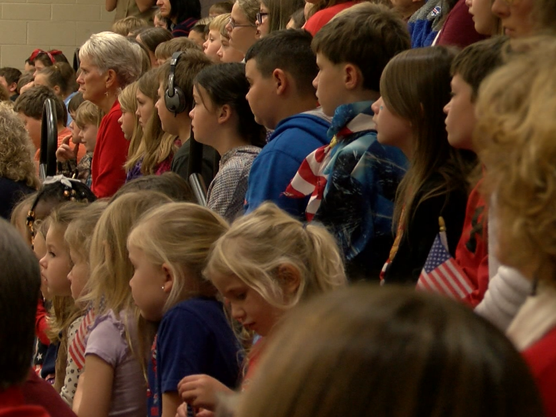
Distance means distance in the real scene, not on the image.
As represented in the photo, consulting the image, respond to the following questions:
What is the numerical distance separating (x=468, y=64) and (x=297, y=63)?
225 centimetres

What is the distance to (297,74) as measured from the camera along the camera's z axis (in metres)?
6.13

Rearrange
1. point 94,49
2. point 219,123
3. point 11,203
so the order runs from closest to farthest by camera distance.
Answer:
point 219,123 < point 11,203 < point 94,49

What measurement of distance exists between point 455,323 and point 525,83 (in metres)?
0.61

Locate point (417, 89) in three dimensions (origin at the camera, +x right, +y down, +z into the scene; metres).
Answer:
(0.30, -0.26, 4.39)

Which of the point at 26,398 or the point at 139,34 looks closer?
the point at 26,398

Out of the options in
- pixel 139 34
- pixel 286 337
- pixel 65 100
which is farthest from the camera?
pixel 65 100

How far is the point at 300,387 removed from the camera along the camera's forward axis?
1587 mm

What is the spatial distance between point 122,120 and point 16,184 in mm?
712

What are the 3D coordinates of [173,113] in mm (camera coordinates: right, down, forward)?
(-391, -354, 7585)

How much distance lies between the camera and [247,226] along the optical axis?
13.8 feet

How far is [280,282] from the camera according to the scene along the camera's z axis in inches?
164

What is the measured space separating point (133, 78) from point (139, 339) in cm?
510

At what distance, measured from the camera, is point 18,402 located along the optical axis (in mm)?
2752

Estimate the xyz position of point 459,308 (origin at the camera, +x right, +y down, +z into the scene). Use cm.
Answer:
(15, 8, 170)

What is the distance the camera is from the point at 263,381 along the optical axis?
1.66 m

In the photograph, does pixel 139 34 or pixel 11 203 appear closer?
pixel 11 203

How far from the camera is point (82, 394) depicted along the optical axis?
494 centimetres

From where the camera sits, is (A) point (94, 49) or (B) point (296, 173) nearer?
(B) point (296, 173)

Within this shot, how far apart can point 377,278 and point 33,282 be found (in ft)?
6.61

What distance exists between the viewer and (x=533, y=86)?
7.12ft

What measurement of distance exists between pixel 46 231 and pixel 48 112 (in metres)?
2.33

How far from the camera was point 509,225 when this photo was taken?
7.24 feet
